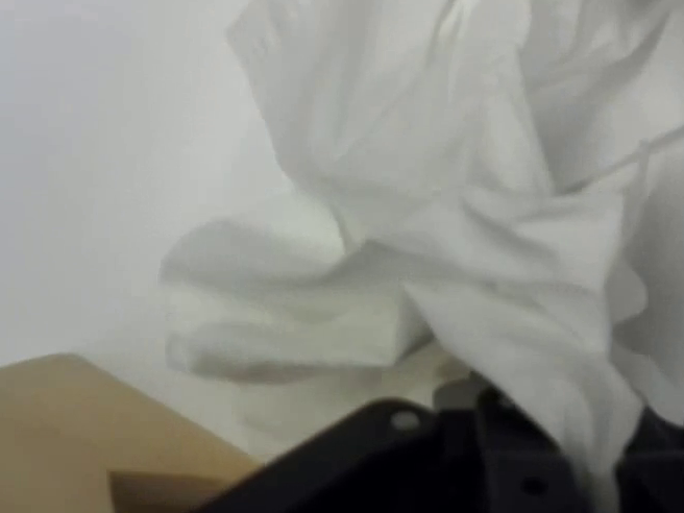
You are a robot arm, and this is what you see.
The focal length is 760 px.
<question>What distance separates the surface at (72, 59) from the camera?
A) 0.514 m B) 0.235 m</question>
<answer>B</answer>
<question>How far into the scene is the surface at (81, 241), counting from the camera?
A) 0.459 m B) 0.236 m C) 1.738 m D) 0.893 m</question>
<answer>B</answer>
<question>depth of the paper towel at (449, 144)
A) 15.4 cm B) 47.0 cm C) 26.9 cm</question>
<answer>A</answer>
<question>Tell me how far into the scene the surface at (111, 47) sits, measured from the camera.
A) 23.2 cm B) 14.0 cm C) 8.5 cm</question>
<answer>A</answer>
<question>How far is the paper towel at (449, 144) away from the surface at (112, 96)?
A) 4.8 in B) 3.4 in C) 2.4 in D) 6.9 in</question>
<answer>A</answer>
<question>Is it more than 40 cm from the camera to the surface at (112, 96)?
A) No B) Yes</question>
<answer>A</answer>
